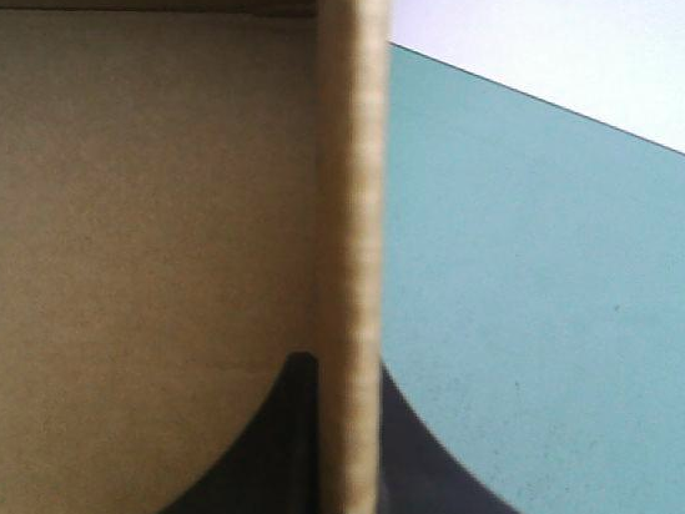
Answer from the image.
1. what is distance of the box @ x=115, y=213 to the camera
Approximately 16.1 centimetres
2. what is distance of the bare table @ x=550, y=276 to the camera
Approximately 41.9 centimetres
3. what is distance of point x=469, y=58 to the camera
Approximately 48.4 centimetres
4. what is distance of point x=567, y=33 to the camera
Approximately 49.6 centimetres
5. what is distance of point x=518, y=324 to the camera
Approximately 40.4 centimetres
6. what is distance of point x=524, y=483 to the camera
Approximately 36.7 centimetres
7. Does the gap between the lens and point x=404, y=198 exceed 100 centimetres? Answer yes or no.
No
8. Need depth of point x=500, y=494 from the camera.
Approximately 36.3 centimetres
